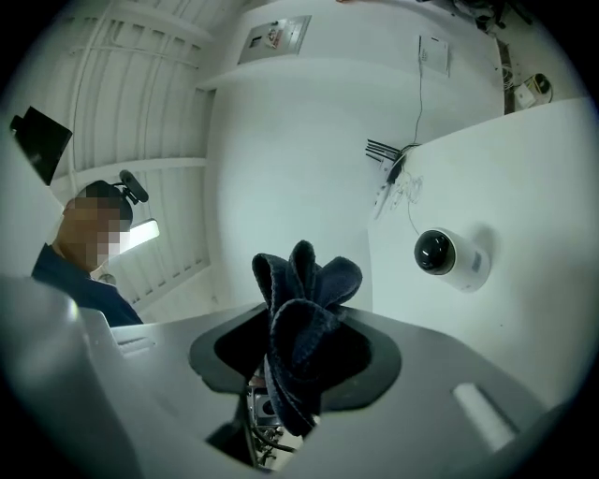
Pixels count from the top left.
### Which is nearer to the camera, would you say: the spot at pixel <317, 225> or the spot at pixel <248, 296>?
The spot at pixel <317, 225>

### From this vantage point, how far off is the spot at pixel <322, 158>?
1023 millimeters

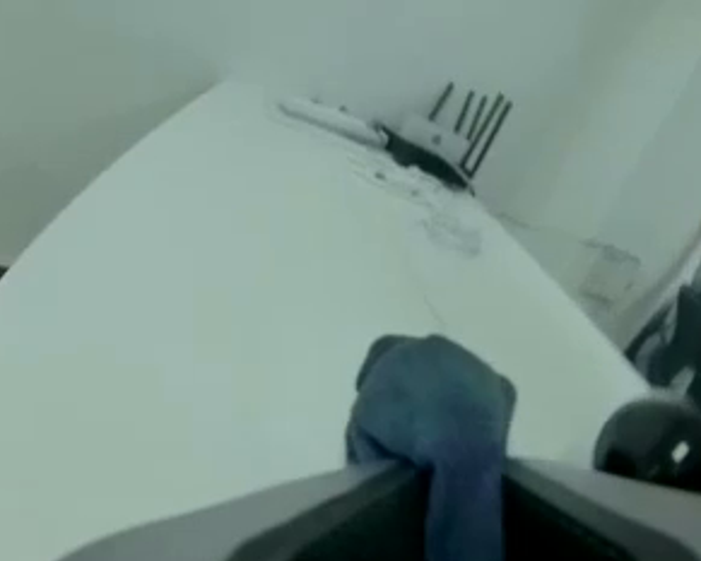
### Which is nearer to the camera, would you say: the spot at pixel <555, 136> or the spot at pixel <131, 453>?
The spot at pixel <131, 453>

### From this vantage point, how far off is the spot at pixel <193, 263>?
258 millimeters

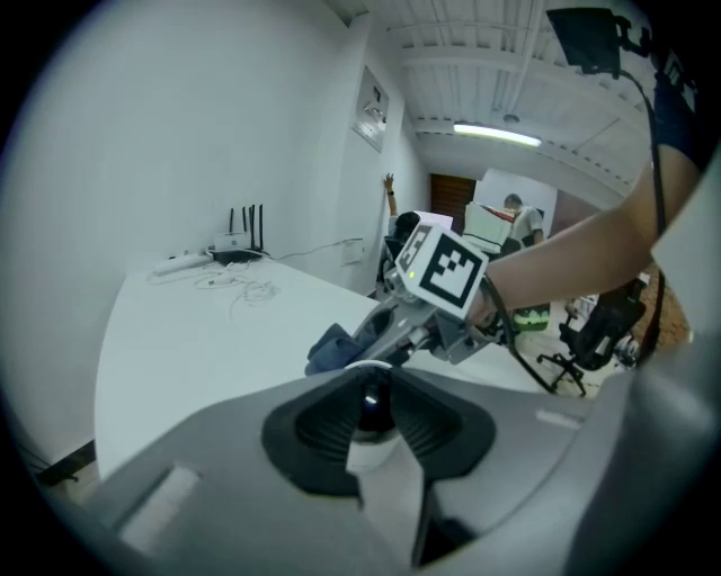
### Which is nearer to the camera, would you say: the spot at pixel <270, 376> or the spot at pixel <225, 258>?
The spot at pixel <270, 376>

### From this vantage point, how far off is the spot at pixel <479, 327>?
175 millimeters

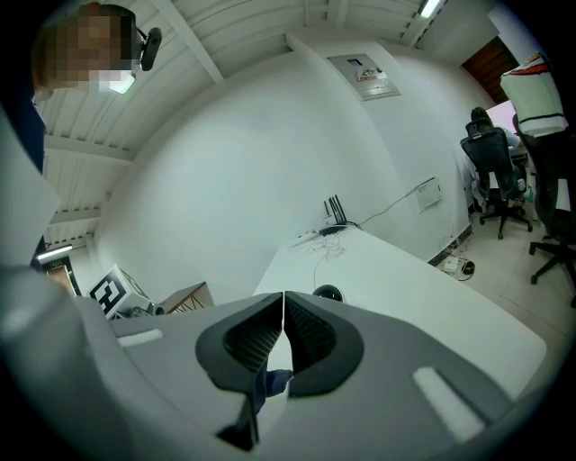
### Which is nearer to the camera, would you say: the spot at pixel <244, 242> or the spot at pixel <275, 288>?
The spot at pixel <275, 288>

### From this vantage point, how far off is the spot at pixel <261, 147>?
1105 millimeters

